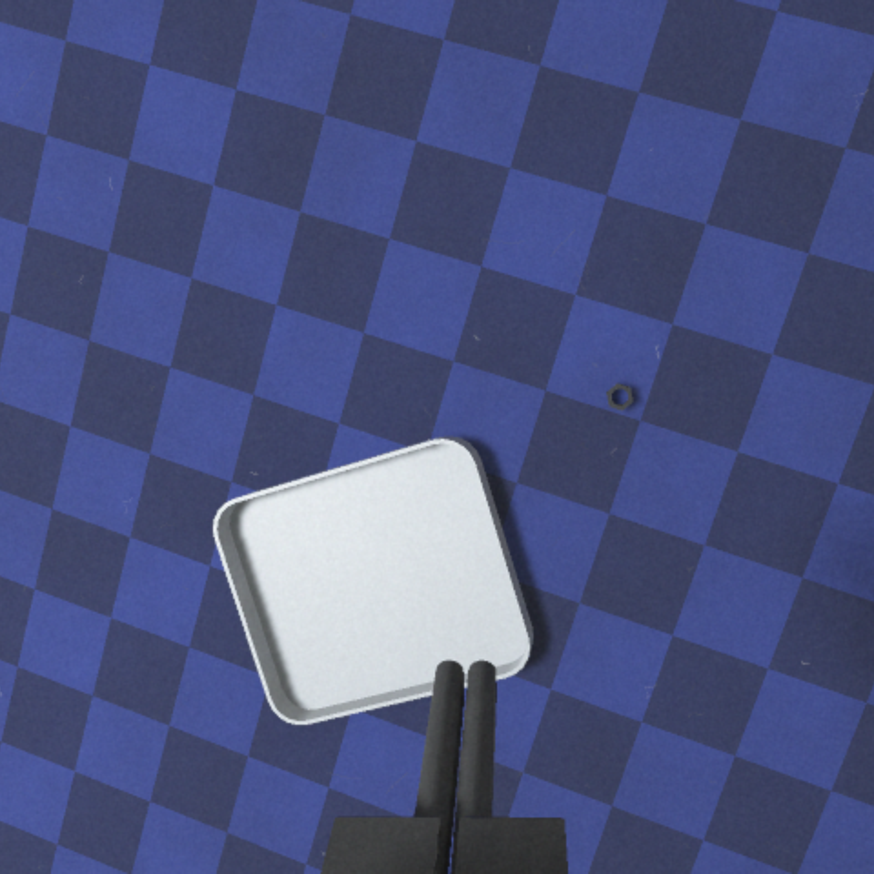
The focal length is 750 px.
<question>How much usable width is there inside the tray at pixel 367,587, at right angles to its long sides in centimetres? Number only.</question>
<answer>9.8</answer>
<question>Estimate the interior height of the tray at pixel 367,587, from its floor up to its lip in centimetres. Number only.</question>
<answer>1.1</answer>
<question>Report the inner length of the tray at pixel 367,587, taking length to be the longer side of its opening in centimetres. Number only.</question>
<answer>11.5</answer>
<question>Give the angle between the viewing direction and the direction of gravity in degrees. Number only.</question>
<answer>15</answer>
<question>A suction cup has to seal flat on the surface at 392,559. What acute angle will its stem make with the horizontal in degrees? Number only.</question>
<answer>90</answer>
